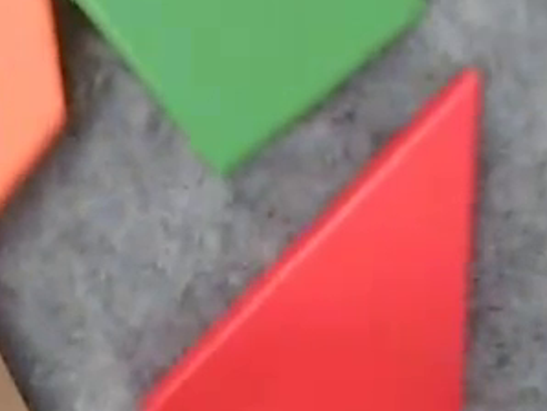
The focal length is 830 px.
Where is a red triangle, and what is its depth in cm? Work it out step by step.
Pixel: (349, 358)
Edges: (183, 356), (466, 371)
Size in pixels = √((466 − 183)² + (371 − 356)²) = 283 px
True size ≈ 4.3 cm
Distance = focal length × true size ÷ size in pixels = 830 × 4.3 ÷ 283 = 12.6 cm
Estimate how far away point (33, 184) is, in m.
0.12
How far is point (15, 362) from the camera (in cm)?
13.0
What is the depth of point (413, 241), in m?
0.12
